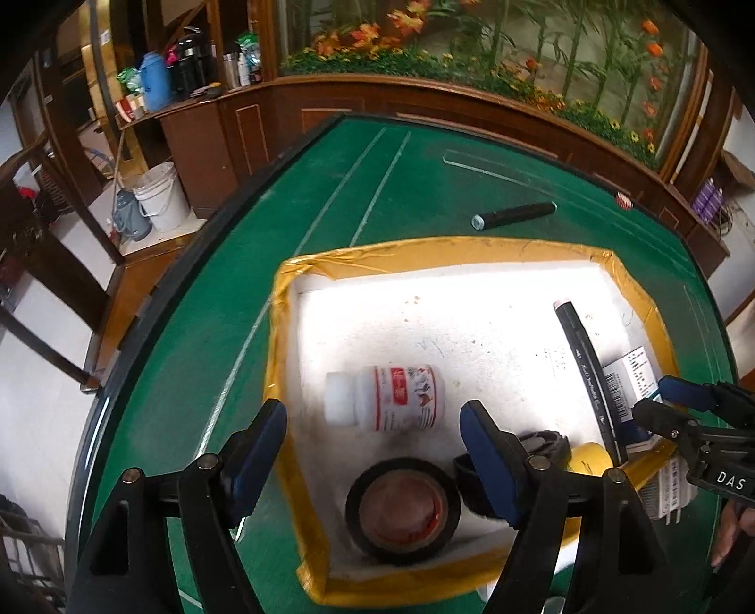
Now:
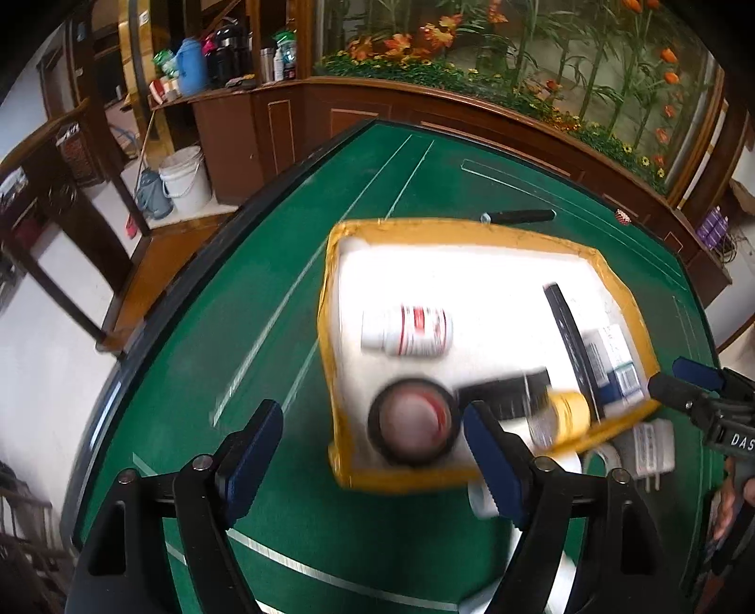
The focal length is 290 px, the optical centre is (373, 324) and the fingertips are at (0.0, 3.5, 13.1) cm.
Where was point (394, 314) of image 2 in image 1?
[367, 380]
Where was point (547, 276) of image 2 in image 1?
[557, 291]
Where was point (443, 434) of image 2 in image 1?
[439, 525]
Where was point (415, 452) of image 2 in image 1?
[406, 549]
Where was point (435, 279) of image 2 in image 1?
[421, 315]
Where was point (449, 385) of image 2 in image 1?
[443, 457]
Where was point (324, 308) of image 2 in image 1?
[275, 382]
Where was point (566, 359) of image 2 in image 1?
[585, 397]
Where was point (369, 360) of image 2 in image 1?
[341, 435]
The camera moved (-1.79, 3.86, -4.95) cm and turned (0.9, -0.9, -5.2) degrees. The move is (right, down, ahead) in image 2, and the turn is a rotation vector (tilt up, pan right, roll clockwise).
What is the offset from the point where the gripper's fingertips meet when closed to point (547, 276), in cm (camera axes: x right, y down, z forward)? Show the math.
Match in image 1: (557, 291)
Lens distortion: too large to triangulate
Depth by eye ≈ 25.6 cm
Right of the camera ≈ 17.9 cm
Down from the camera ≈ -5.0 cm
From the fingertips = (right, down, depth) - fingertips = (17.9, -5.0, 25.6) - (0.0, 3.5, 13.1) = (17.9, -8.5, 12.5) cm
Would closing now pinch that exact spot? no
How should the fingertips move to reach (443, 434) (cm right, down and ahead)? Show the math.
Match in image 1: (439, 525)
Lens distortion: too large to triangulate
Depth by eye ≈ 17.0 cm
Right of the camera ≈ 4.4 cm
Down from the camera ≈ 6.9 cm
From the fingertips = (right, down, depth) - fingertips = (4.4, 6.9, 17.0) - (0.0, 3.5, 13.1) = (4.4, 3.4, 3.9) cm
Would closing now pinch that exact spot? no
